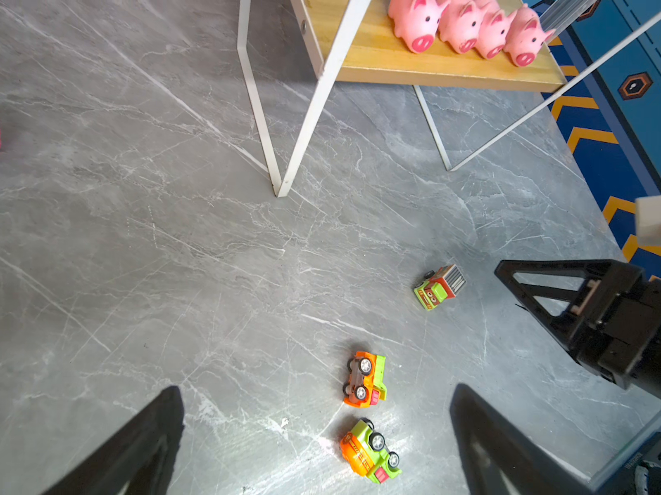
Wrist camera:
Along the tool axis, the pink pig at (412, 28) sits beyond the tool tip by 7.0 in.
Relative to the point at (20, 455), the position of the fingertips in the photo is higher.
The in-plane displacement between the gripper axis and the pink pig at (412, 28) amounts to 2.6 in right and 5.0 in up.
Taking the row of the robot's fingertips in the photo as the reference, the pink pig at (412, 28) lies above it.
